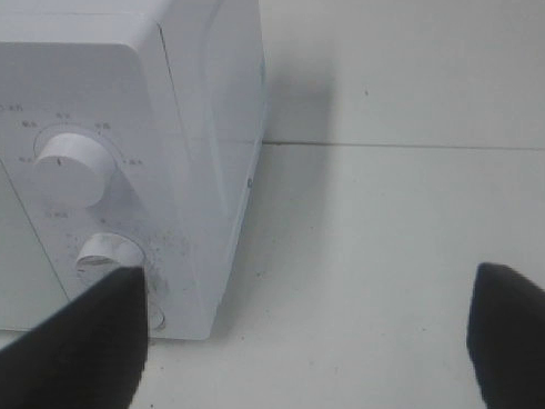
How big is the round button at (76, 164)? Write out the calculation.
True size ≈ 4.0 cm
Edges: (55, 201), (92, 138)
Size in pixels = √((92 − 55)² + (201 − 138)²) = 73 px
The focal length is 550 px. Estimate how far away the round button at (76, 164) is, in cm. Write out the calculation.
Depth = focal length × true size ÷ size in pixels = 550 × 4.0 ÷ 73 = 30.1 cm
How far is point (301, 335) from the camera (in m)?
0.43
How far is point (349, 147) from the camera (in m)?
0.61
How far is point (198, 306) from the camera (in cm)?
38.1
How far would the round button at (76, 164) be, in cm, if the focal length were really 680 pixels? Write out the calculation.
Depth = focal length × true size ÷ size in pixels = 680 × 4.0 ÷ 73 = 37.3 cm
